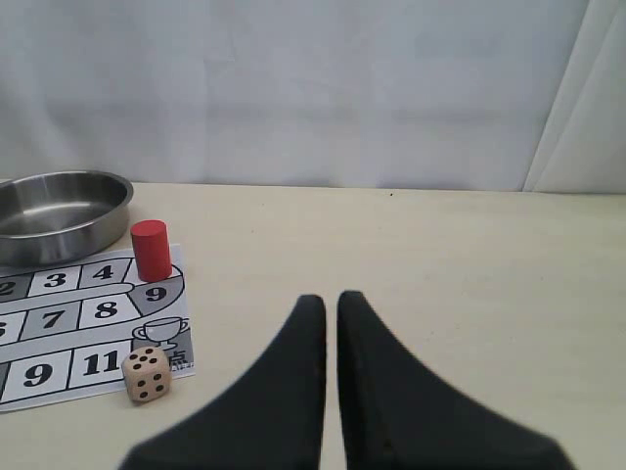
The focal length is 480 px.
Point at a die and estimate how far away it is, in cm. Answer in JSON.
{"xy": [147, 374], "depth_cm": 35.1}
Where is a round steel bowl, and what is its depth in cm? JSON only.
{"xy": [59, 211], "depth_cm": 62.7}
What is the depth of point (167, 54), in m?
0.642
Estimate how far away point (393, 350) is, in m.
0.086
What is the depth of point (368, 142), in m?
0.692
